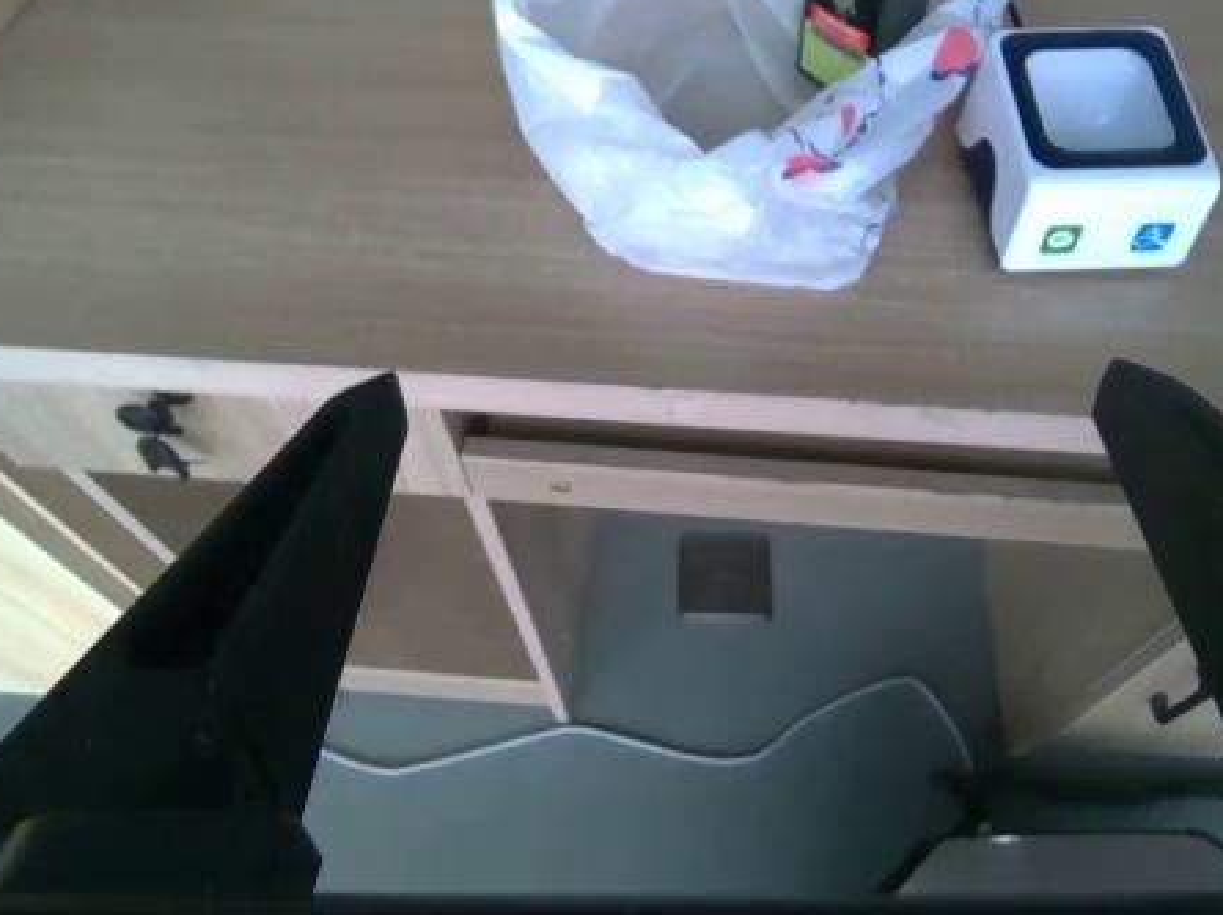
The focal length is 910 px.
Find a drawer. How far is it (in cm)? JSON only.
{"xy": [48, 424], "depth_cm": 50.0}
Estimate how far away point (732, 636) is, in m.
1.074
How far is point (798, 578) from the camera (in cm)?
111.3
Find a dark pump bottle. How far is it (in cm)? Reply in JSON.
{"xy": [856, 6], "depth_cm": 46.3}
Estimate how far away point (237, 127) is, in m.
0.501
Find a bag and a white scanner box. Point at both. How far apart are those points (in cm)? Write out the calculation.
Bag: at (721, 163), depth: about 37.8 cm
White scanner box: at (1086, 149), depth: about 41.4 cm
Difference in the image plane: about 17.1 cm
Depth difference = 41.4 - 37.8 = 3.6 cm
Straight-line distance = sqrt(difference in the image plane^2 + depth difference^2) = sqrt(17.1^2 + 3.6^2) = 17.5 cm
